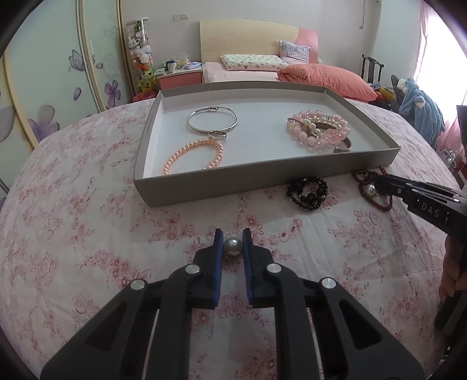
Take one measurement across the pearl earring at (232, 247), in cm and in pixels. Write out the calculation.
Actual size: about 1.4 cm
Edges: (232, 236), (232, 256)
Apparent size = 256 - 236 = 20 px
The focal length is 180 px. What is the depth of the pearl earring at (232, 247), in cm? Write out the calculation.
Distance from the camera = focal length * actual size / apparent size = 180 * 1.4 / 20 = 12.6 cm
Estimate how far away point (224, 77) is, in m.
1.281
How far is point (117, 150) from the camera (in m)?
0.197
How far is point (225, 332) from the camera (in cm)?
8.6
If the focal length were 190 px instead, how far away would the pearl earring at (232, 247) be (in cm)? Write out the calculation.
Distance from the camera = focal length * actual size / apparent size = 190 * 1.4 / 20 = 13.3 cm
